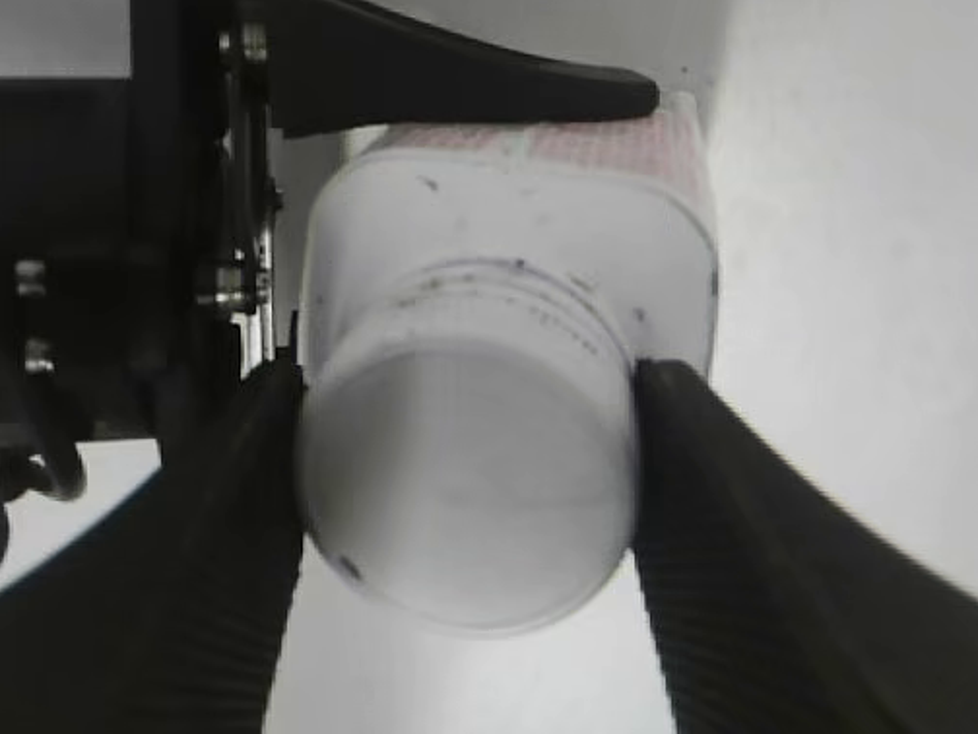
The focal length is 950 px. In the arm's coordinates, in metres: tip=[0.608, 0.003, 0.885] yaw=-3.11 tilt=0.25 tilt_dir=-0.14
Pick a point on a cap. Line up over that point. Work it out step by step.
Cap: pixel (466, 482)
Where the gripper would land: (472, 432)
Offset right in the picture ≈ 0.004 m
Offset up in the picture ≈ 0.007 m, ignoring height (the point only appears below the landing spot because of the viewpoint)
Picture right, in the arm's axes = (cos(yaw), sin(yaw)) = (cos(-3.11), sin(-3.11)) = (-1.000, -0.032)
Picture up, in the arm's axes = (-sin(yaw), cos(yaw)) = (0.032, -1.000)
Move = offset right × picture right + offset up × picture up = 0.004 × (-1.000, -0.032) + 0.007 × (0.032, -1.000) = (-0.004, -0.007) m
New position = tip + move = (0.608, 0.003) + (-0.004, -0.007) = (0.604, -0.004) m
Distance to move = √((-0.004)² + (-0.007)²) = 0.008 m
Lined up before the move (within 0.02 m)? 0.008 < 0.02, so yes
